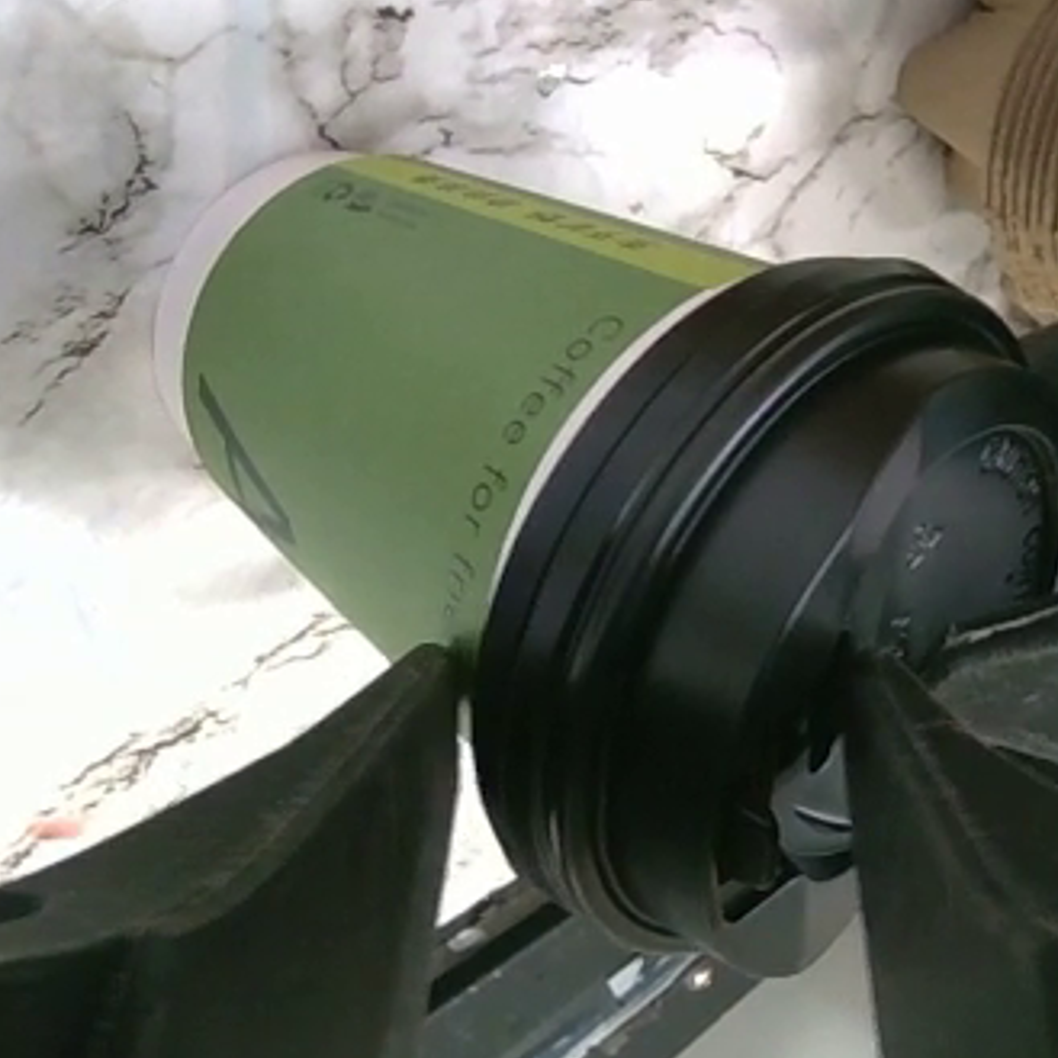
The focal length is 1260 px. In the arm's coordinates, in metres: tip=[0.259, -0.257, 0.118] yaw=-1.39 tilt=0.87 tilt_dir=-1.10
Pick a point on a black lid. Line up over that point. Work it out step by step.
Black lid: at (818, 477)
Where the gripper would land: (649, 675)
Gap right in the image ≈ 0.011 m
Gap up in the image ≈ 0.029 m
Image right, in the arm's axes = (cos(yaw), sin(yaw)) = (cos(-1.39), sin(-1.39)) = (0.180, -0.984)
Image up, in the arm's axes = (-sin(yaw), cos(yaw)) = (0.984, 0.180)
Move = gap right × image right + gap up × image up = 0.011 × (0.180, -0.984) + 0.029 × (0.984, 0.180) = (0.031, -0.006) m
New position = tip + move = (0.259, -0.257) + (0.031, -0.006) = (0.290, -0.263) m
Distance to move = √(0.031² + (-0.006)²) = 0.032 m
Lined up before moving (within 0.02 m)? 0.032 ≥ 0.02, so no
